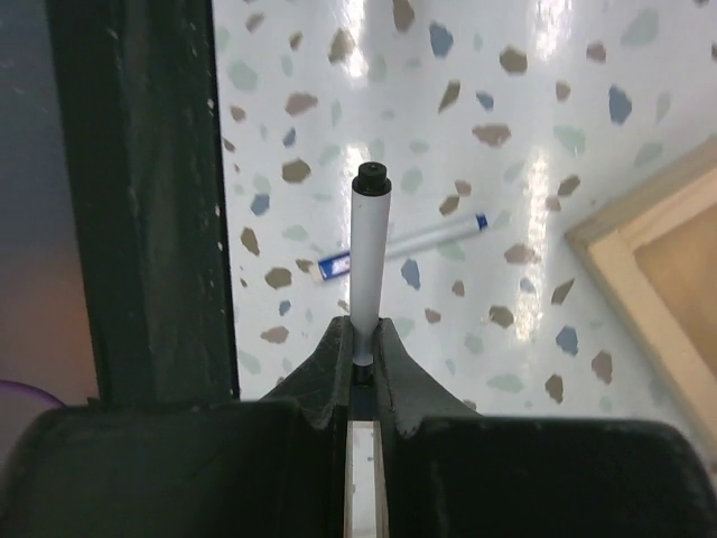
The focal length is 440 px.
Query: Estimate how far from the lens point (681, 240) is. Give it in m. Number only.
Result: 0.235
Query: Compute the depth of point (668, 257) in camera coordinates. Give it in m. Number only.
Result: 0.238
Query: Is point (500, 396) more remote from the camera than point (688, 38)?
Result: Yes
